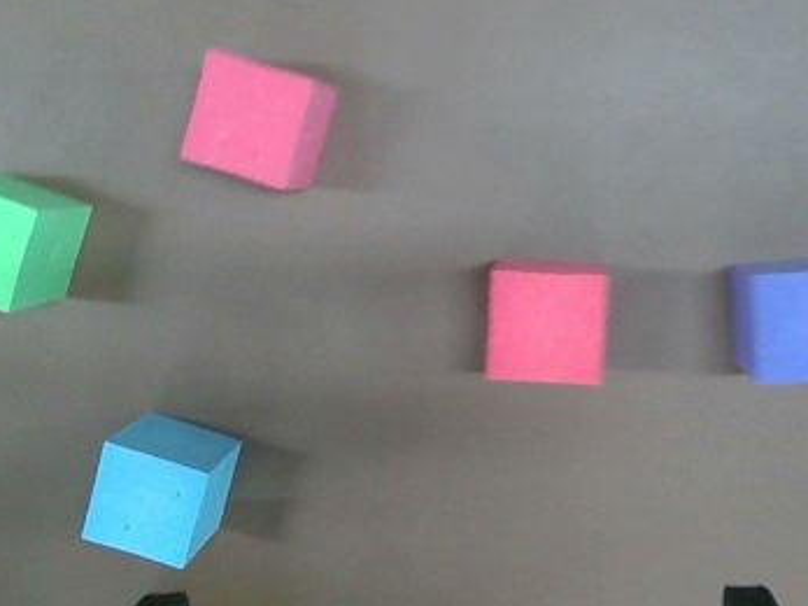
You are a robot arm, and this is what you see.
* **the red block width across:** 0.063 metres.
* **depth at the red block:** 0.480 metres.
